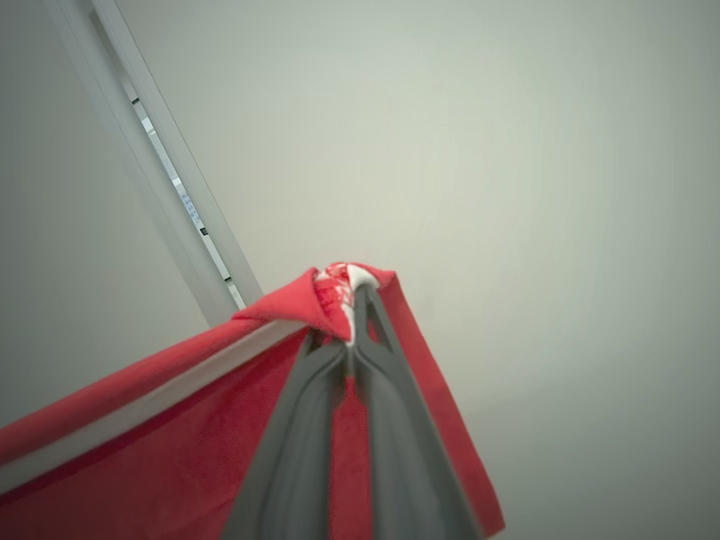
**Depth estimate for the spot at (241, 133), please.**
Its depth is about 16.4 in.

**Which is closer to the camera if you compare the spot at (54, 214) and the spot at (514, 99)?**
Closer: the spot at (514, 99)

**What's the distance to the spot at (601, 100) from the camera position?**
14.7 in, roughly.

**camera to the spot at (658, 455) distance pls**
Maybe 16.6 in.

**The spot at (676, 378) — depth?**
Maybe 16.1 in.

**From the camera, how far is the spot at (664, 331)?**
About 15.8 in from the camera.

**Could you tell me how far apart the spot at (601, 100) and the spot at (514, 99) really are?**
~3.3 in

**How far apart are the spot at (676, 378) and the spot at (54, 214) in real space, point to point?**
Around 30.0 in, point to point.

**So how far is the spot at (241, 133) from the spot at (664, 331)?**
They're about 20.0 in apart.

